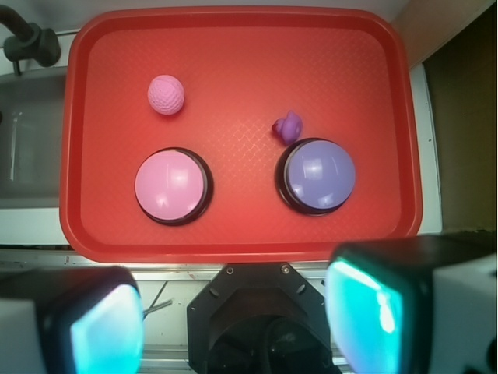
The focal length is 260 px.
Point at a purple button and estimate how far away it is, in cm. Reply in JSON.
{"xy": [317, 174], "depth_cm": 26.1}
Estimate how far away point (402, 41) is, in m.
0.303
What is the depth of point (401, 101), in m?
0.297
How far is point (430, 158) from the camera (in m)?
0.310
